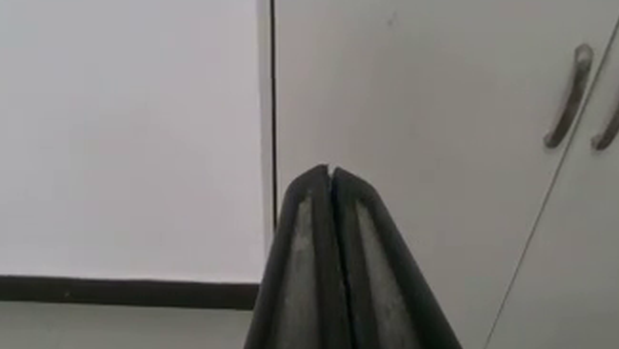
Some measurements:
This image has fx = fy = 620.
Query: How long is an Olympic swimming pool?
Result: 50 metres
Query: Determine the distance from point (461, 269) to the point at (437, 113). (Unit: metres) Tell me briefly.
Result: 0.207 meters or so.
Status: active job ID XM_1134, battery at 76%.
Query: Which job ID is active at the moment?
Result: The active job ID is XM_1134.
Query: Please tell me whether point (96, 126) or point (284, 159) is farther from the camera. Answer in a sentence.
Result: Point (96, 126) is the more distant one.
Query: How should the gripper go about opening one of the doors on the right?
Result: Grip its curved handle securely and pull slowly, keeping the path of the door clear.
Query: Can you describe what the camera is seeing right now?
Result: The view shows plain, pale panels, with what look like cabinet doors on the right. A dark strip runs along the lower left. The closed, dark tips of a gripper point up from the bottom of the picture.
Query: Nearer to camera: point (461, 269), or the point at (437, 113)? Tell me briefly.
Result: The point at (437, 113), I think.
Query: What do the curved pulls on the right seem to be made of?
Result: They seem to be made of metal.
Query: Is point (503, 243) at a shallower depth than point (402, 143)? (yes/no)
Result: no
